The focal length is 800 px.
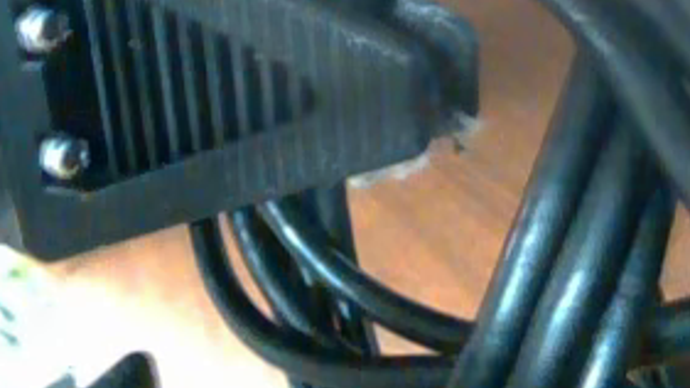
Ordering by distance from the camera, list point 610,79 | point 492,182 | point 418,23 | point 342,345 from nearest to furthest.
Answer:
point 610,79
point 418,23
point 342,345
point 492,182

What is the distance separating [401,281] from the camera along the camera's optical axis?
627 millimetres

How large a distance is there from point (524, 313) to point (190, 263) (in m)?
0.768

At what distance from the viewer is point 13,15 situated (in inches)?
4.80

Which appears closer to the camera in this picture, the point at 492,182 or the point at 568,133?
the point at 568,133

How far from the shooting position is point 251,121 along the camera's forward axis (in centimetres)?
11.5

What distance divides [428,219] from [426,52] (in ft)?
1.842

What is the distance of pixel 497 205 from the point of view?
62.2 centimetres

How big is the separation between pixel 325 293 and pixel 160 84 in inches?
1.64

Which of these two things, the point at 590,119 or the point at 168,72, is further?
the point at 168,72

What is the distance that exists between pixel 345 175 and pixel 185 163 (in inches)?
1.05

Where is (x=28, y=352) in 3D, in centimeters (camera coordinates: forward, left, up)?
(265.8, 101.6, -50.4)

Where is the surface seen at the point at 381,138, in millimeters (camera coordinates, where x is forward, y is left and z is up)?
(104, -5, 7)

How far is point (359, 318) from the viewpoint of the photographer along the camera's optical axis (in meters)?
0.129

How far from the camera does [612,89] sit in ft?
0.266

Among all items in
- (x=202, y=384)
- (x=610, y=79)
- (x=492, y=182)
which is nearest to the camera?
(x=610, y=79)

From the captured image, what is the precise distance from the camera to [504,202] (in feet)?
2.022

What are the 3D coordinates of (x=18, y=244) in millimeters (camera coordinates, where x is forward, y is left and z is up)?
(140, 56, -8)

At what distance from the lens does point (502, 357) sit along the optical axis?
0.095m

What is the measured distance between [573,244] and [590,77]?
0.019 metres

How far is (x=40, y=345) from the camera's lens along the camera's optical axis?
2.662 meters

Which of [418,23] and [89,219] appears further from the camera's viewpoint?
[89,219]

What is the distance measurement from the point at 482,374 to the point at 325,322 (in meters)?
0.038
